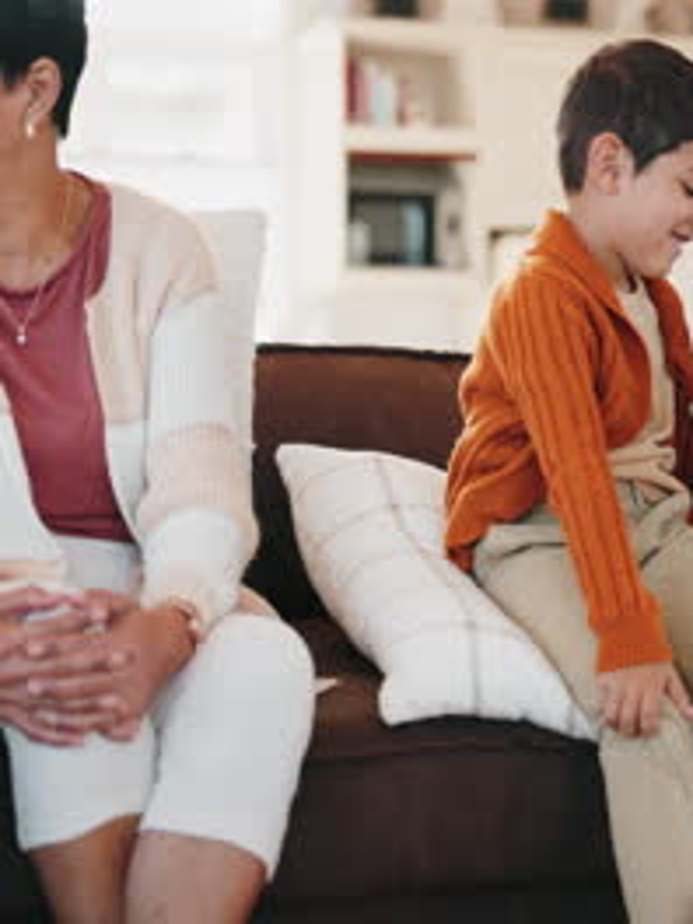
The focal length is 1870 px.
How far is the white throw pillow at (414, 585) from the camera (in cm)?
183.2
